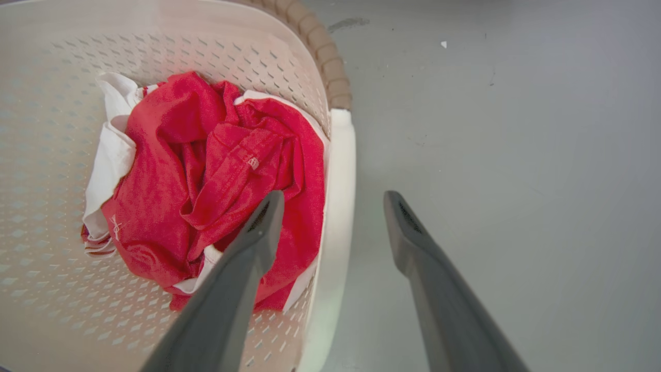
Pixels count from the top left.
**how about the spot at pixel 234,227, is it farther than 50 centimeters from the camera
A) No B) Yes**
A)

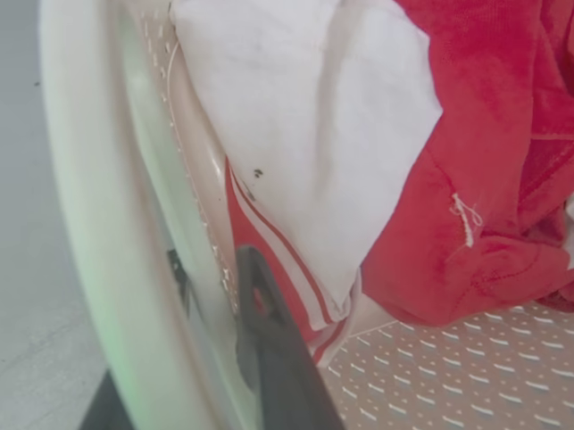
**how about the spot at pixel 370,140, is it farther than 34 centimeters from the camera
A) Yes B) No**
B)

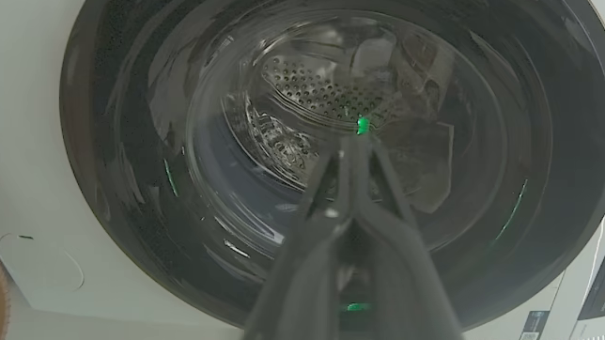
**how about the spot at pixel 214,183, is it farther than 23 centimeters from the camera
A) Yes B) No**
A)

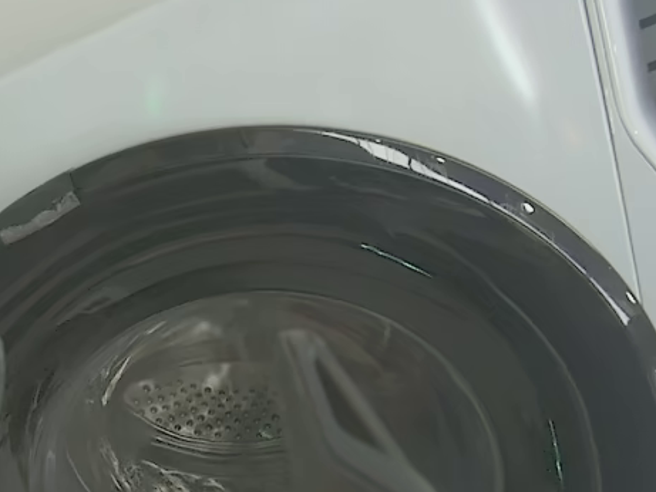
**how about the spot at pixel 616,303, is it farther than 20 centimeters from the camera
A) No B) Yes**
B)

